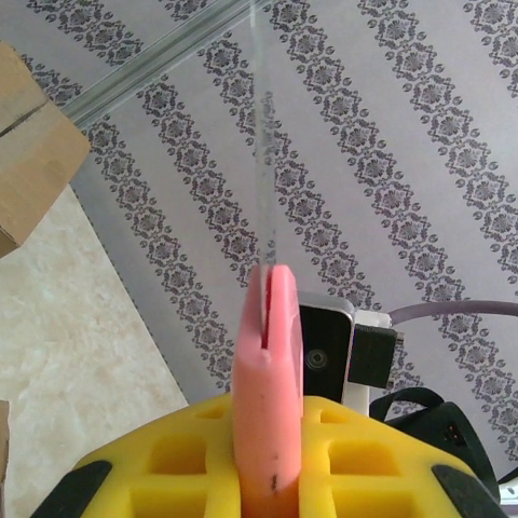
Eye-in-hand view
1. need to line the fingers up with the box @ (7, 151), which way, left or right? Reply in plain English.
Looks like left.
2. Determine if the end effector, advanced 0.1 metres along its pointing direction, would still be short of the box @ (7, 151). True or false?
True.
